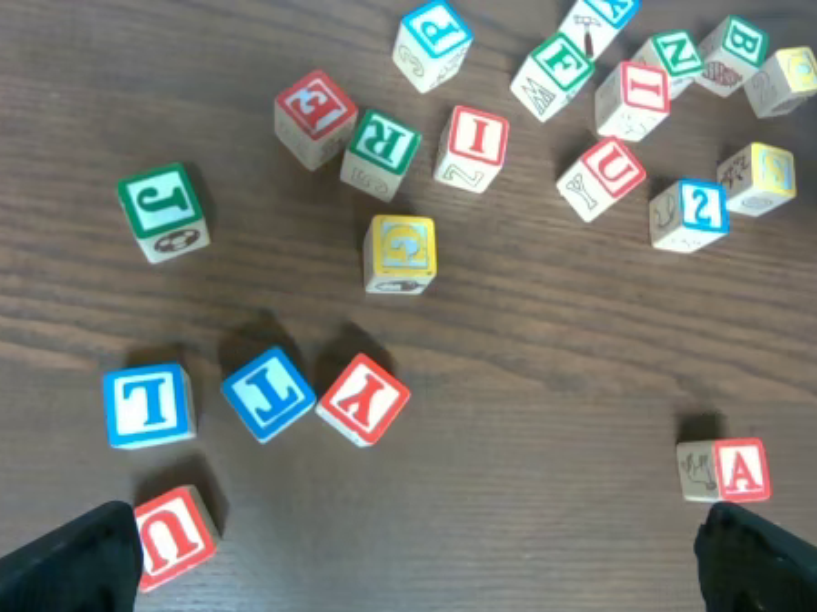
Q1. If someone pokes the right side of the blue block at (270, 394) from the camera's perspective, does it slide closer or farther with respect to the yellow block at (399, 234)?
A1. farther

Q2. If the frame were rotated by one half-turn, where would the yellow block at (399, 234) sit relative to the blue block at (270, 394), right or left?
A2. left

